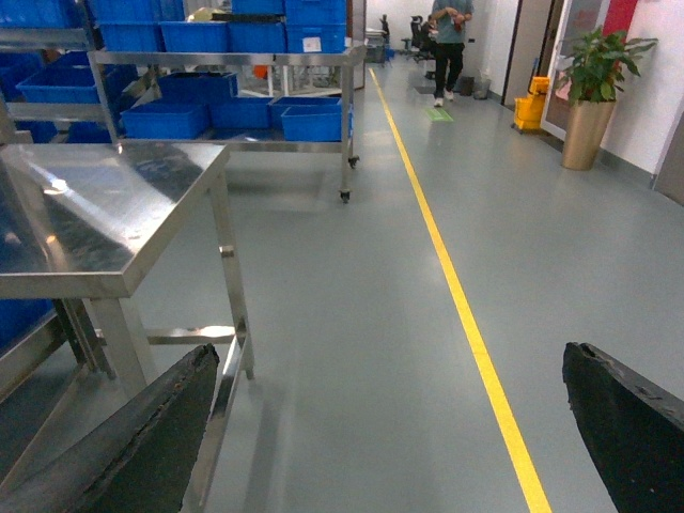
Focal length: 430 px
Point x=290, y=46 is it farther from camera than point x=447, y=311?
Yes
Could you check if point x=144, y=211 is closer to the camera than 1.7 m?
Yes
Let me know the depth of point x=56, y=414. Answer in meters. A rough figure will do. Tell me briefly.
Point x=56, y=414 has a depth from the camera of 1.3 m.
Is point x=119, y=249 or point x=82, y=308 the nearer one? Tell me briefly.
Of point x=82, y=308 and point x=119, y=249, the one nearer the lens is point x=119, y=249.
